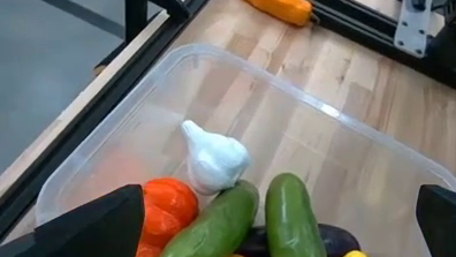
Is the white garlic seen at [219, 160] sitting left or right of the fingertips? left
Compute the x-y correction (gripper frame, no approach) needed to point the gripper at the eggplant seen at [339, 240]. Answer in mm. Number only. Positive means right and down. (+71, +152)
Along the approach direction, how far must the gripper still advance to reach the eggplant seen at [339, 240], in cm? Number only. 19.9
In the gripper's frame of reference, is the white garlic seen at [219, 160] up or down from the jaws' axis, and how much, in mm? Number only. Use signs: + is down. +68
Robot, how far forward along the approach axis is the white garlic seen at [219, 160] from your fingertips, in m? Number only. 0.190
